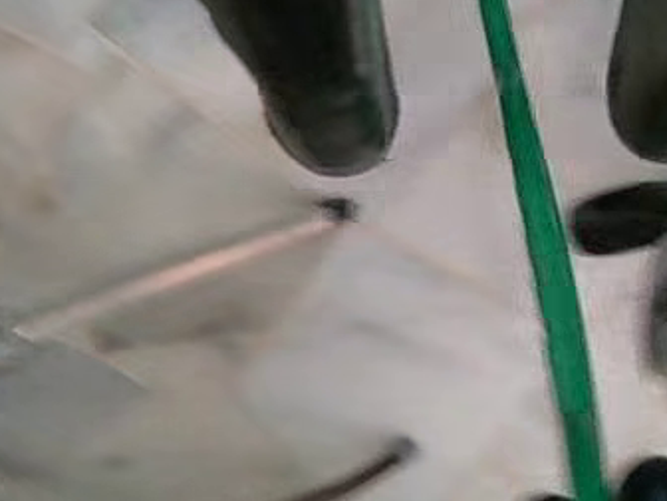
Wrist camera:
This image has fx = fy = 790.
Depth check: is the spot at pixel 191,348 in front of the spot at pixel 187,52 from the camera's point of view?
No.
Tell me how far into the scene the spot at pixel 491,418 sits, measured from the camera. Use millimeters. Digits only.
904
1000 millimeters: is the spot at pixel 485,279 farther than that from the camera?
No.
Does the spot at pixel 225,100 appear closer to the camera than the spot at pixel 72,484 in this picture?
Yes.
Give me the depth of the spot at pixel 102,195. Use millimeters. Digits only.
892
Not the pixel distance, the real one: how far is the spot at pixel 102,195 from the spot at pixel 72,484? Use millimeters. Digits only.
367
